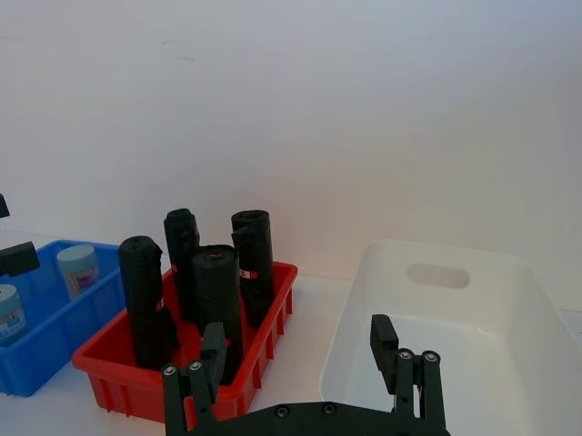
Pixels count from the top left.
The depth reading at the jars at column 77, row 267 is 20.2 inches.
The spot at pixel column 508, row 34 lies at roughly 16.6 inches from the camera.
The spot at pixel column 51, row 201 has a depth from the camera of 28.8 inches.
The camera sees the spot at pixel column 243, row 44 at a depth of 20.2 inches.
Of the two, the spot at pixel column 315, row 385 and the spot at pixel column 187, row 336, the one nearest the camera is the spot at pixel column 315, row 385.
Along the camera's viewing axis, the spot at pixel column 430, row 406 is 4.7 inches out.
